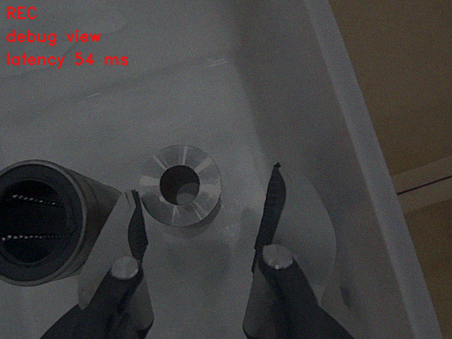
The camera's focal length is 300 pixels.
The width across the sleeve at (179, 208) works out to 1.5 in.
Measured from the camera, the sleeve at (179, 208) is 5.3 in away.
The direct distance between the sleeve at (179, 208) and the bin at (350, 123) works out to 3.1 in.
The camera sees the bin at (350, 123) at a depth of 3.4 in.
